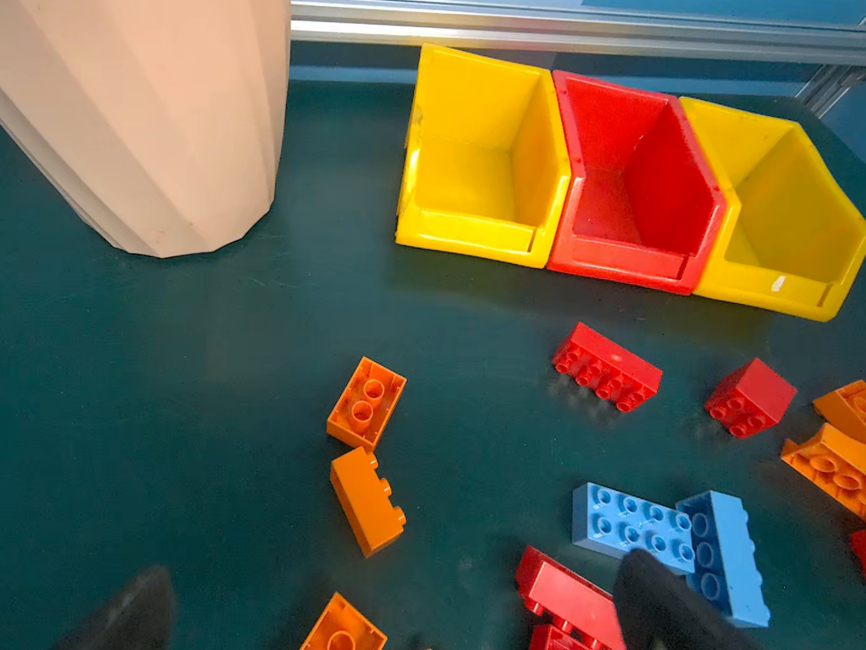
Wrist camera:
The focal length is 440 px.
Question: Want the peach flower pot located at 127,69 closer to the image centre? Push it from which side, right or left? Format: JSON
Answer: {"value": "left"}

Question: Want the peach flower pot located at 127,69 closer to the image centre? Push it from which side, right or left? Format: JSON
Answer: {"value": "left"}

